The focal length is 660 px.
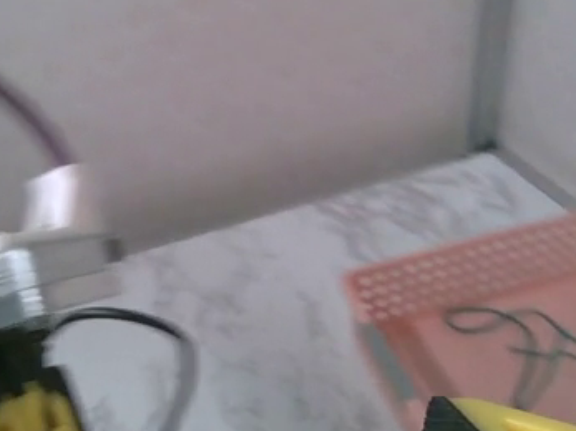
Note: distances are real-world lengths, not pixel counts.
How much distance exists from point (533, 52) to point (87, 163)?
0.554 meters

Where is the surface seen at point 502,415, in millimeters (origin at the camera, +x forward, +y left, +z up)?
(88, -26, -25)

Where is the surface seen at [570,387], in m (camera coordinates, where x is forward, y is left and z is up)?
(0.594, -0.234, -0.143)

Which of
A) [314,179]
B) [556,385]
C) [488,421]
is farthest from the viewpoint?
[314,179]

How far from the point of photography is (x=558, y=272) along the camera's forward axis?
0.686m

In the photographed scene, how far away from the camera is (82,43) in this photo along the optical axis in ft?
2.196

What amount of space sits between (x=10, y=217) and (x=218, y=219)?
267 mm

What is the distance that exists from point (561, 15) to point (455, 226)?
0.263 metres

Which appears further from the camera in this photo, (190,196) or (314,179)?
(314,179)

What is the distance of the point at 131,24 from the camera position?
0.679m

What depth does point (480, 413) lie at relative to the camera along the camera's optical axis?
0.087 metres

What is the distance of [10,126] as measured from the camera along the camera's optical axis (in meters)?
0.690

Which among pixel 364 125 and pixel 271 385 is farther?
pixel 364 125

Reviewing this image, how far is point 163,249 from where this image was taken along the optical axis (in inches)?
30.61

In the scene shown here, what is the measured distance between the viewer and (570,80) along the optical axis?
30.65 inches

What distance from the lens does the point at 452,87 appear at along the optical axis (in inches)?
35.49

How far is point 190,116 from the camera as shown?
0.773 metres

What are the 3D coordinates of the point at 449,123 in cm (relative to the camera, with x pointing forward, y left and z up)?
(93.5, -21.9, 12.9)

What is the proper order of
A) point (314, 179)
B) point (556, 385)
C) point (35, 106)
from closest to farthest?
point (556, 385) → point (35, 106) → point (314, 179)

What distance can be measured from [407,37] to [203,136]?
283mm

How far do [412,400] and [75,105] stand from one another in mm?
466

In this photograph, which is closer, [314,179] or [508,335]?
[508,335]

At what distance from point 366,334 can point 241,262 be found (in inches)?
9.27
